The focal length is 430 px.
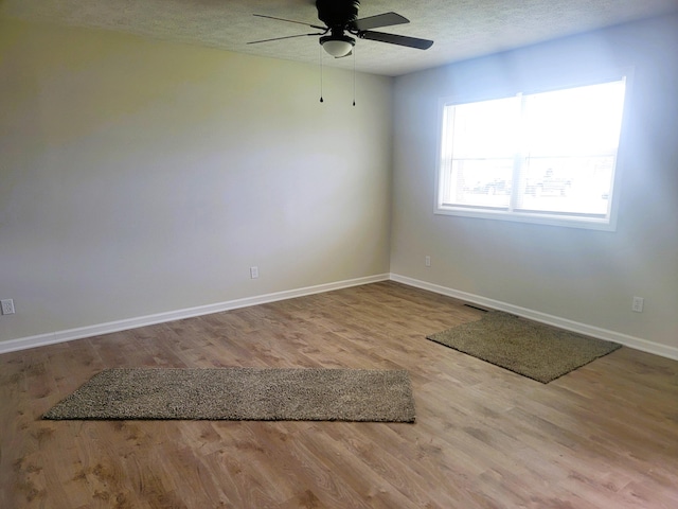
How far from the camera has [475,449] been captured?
2.27m

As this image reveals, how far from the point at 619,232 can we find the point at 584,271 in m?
0.45

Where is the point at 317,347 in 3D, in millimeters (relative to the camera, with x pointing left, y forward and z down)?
(182, 3578, 776)

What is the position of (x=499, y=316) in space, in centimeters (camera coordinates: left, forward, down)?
(-161, 429, 62)

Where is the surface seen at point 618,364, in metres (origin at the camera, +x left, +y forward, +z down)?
(-2.11, 3.24, 0.83)

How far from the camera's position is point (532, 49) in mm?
3936

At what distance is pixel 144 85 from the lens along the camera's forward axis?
3.76m

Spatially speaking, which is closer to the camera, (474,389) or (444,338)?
(474,389)

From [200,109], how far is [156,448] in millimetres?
3017

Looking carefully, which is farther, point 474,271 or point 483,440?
point 474,271

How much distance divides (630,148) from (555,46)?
1127 mm

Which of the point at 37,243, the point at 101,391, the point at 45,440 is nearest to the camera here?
the point at 45,440

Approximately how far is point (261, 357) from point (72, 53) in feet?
9.38

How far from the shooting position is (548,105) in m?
3.97

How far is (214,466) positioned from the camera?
214 centimetres

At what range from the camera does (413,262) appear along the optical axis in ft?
18.0

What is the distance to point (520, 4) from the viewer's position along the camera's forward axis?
9.46 feet

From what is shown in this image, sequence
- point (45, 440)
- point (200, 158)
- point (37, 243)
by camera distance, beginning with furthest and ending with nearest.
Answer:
1. point (200, 158)
2. point (37, 243)
3. point (45, 440)

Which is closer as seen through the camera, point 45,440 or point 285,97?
point 45,440

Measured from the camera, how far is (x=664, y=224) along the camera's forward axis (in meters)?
3.29

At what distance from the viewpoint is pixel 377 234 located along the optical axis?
5.64 m

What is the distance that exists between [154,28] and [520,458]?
12.9ft

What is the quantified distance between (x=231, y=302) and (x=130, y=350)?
1.21 m
